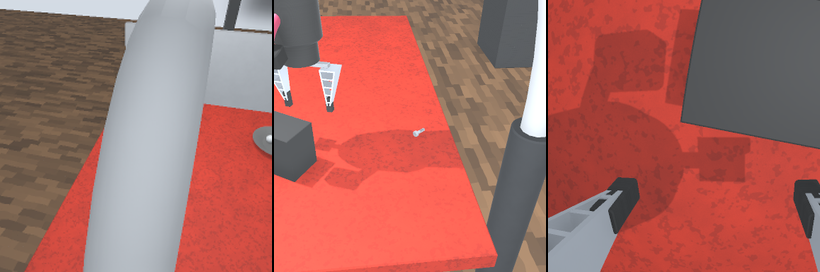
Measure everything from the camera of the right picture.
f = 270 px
[request] Camera distance of point [817, 1]? Tell me briefly.
[reply] About 8.5 centimetres.
[request] Depth to point [592, 168], please. Tell me briefly.
[reply] 22.7 centimetres.
[request] In this picture, how far from the camera is point [708, 34]? Tell me briefly.
[reply] The camera is 9.9 centimetres from point [708, 34].
[request] distance from camera to point [592, 1]? Tell me briefly.
[reply] About 18.8 centimetres from the camera.
[request] For this image, determine the depth of point [701, 139]. Tell me briefly.
[reply] Around 19.6 centimetres.
[request] Under 18 centimetres from the camera, the box seen at [813, 74]?
[reply] yep
[request] What's the depth of point [800, 133] in this frame? Tell me briefly.
[reply] The depth is 10.1 centimetres.
[request] Checking: how far is point [786, 0] from my camera right now? Tell me briefly.
[reply] Approximately 8.8 centimetres.
